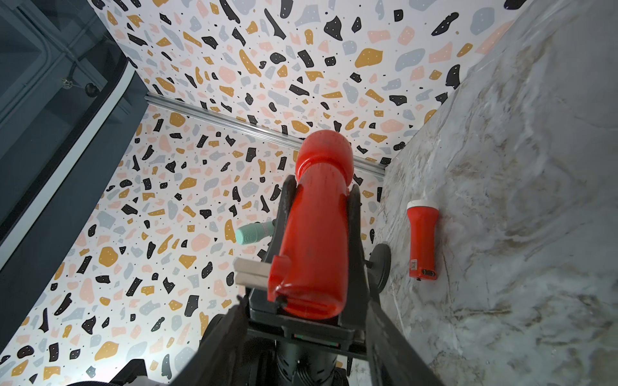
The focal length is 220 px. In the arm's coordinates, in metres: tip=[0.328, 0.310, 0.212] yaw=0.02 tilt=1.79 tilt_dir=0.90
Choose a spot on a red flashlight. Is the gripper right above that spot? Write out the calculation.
Red flashlight: at (423, 213)
Where the gripper would land: (305, 315)
Gap right in the picture ≈ 0.141 m
Gap up in the picture ≈ 0.244 m
Picture right, in the arm's axes = (cos(yaw), sin(yaw)) = (cos(0.02), sin(0.02)) = (1.000, 0.020)
Picture up, in the arm's axes = (-sin(yaw), cos(yaw)) = (-0.020, 1.000)
Move = gap right * picture right + gap up * picture up = 0.141 * (1.000, 0.020) + 0.244 * (-0.020, 1.000) = (0.136, 0.247) m
Goal = tip + move = (0.328, 0.310) + (0.136, 0.247) = (0.464, 0.557) m
Distance to move = sqrt(0.136^2 + 0.247^2) = 0.282 m
Lined up (within 0.02 m)? 0.282 >= 0.02, so no
